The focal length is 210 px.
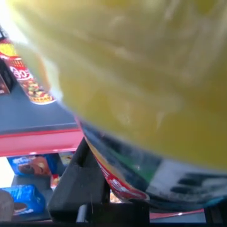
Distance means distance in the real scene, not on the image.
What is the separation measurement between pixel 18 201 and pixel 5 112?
0.34 m

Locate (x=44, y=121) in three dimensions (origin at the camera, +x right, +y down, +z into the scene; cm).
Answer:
(-11.7, 1.4, 36.5)

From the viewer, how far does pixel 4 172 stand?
0.78m

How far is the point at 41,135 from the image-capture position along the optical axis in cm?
35.5

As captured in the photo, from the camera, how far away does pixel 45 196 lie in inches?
28.47

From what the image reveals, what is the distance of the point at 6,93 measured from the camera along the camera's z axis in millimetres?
421

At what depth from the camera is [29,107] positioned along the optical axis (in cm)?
39.2

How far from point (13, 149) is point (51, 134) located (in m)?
0.07

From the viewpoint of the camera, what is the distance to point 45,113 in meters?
0.38

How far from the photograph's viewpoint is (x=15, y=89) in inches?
16.90

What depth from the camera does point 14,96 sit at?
0.42 metres

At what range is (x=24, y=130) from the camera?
357 mm

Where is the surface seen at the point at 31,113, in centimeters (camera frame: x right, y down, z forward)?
(-14.3, 0.0, 38.1)

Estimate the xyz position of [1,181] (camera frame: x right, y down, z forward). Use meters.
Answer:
(-0.395, 0.244, 0.766)
